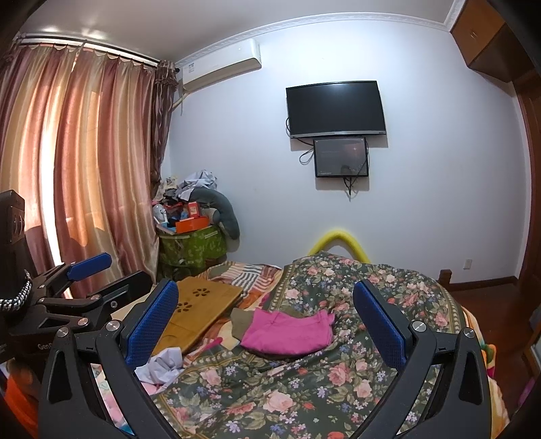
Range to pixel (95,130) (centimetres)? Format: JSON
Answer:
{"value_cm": 110.6}
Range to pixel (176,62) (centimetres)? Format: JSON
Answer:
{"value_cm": 174.0}
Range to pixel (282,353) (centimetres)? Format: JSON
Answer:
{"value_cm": 48.1}
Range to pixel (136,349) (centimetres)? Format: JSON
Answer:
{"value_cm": 6.7}
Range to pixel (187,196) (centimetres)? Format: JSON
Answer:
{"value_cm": 176.5}
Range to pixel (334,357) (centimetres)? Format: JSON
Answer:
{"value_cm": 40.9}
